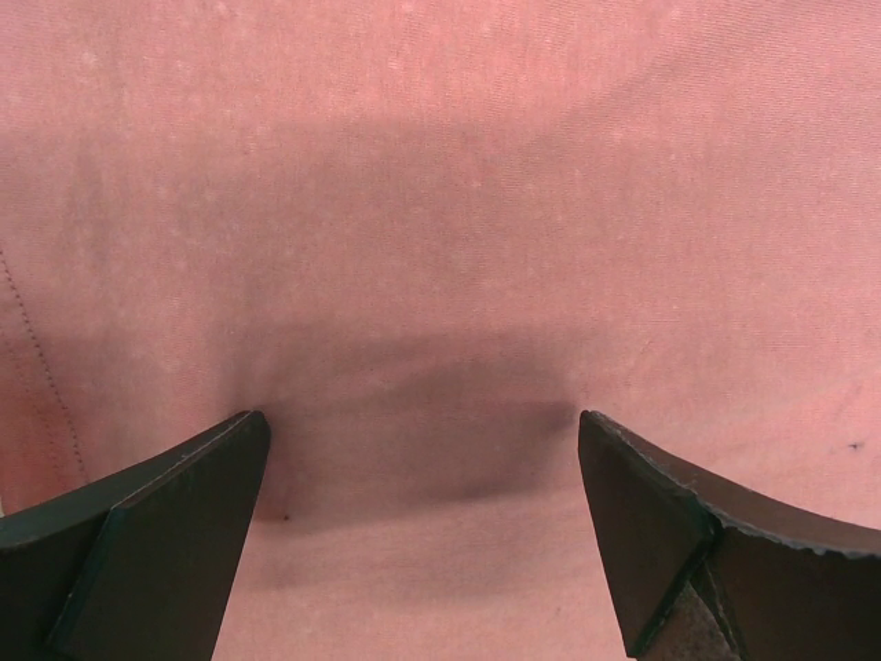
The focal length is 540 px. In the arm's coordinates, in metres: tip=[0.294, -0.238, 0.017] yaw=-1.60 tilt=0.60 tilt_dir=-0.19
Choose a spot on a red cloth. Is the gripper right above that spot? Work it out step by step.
Red cloth: at (420, 230)
Spot straight below the gripper: (418, 413)
Offset right in the picture ≈ 0.001 m
Offset up in the picture ≈ 0.052 m
Picture right, in the arm's axes = (cos(yaw), sin(yaw)) = (cos(-1.60), sin(-1.60)) = (-0.029, -1.000)
Picture up, in the arm's axes = (-sin(yaw), cos(yaw)) = (1.000, -0.029)
Move = offset right × picture right + offset up × picture up = 0.001 × (-0.029, -1.000) + 0.052 × (1.000, -0.029) = (0.052, -0.003) m
New position = tip + move = (0.294, -0.238) + (0.052, -0.003) = (0.346, -0.241) m
Distance to move = √(0.052² + (-0.003)²) = 0.052 m
Lined up (within 0.02 m)? 0.052 ≥ 0.02, so no
